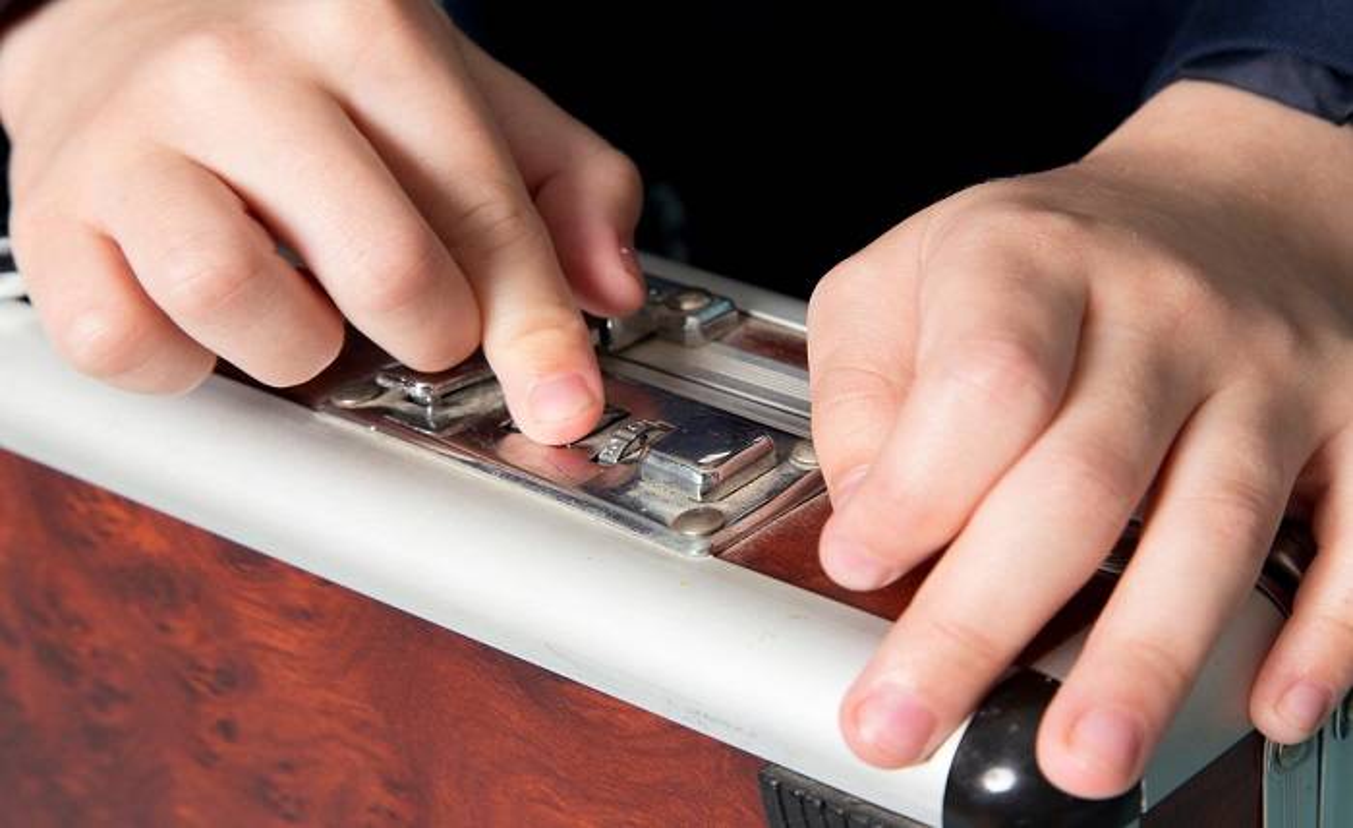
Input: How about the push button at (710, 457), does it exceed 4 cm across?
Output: no
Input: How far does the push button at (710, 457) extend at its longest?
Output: Along its longest axis, the push button at (710, 457) measures 2.4 cm.
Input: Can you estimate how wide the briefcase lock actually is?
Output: The real-world width of the briefcase lock is close to 4.7 cm.
